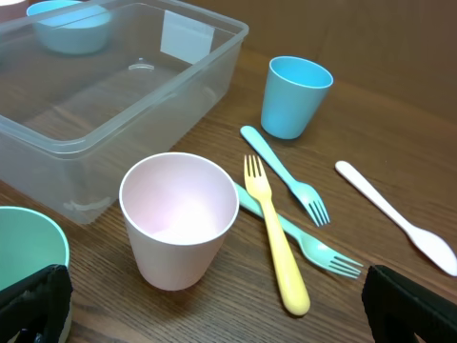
need width of the blue cup at (288, 117)
0.065 meters
At what distance from the camera does the yellow fork at (292, 289) appear?
0.240 meters
Quick question, how long is the blue cup at (288, 117)?
0.101 meters
From this vantage point, how far off is the blue cup at (288, 117)?
0.367 meters
